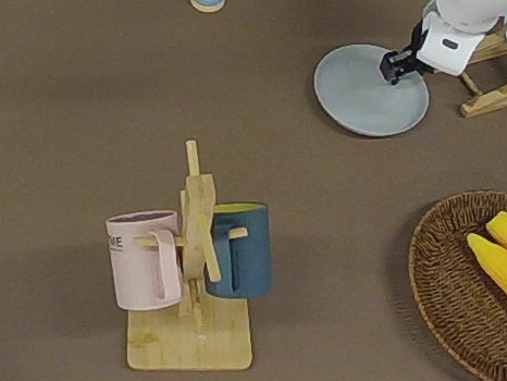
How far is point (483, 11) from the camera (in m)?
0.866
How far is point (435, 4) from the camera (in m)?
0.935
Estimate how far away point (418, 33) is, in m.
1.000
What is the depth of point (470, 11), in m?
0.876
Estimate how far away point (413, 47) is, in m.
1.019
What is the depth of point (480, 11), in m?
0.868
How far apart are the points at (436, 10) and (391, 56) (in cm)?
12.5
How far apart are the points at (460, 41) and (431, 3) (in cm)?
6.8
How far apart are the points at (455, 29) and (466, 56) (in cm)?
4.0
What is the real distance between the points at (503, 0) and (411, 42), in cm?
18.8
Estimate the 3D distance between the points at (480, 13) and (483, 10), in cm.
0.8
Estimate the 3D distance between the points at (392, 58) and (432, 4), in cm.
11.8
